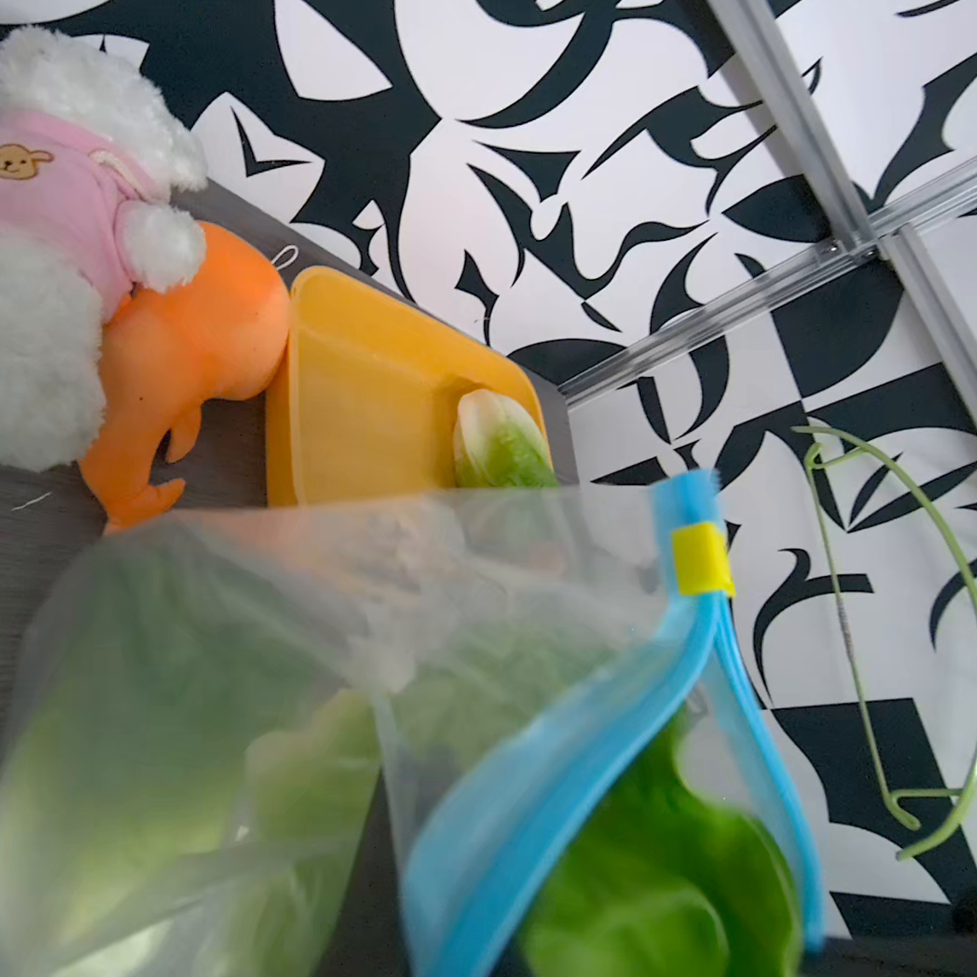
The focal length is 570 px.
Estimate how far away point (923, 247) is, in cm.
64.1
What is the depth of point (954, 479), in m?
0.587
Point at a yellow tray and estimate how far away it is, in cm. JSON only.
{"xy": [379, 371], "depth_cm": 61.4}
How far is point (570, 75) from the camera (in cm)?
51.5
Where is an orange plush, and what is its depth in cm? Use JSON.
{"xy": [197, 339], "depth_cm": 38.4}
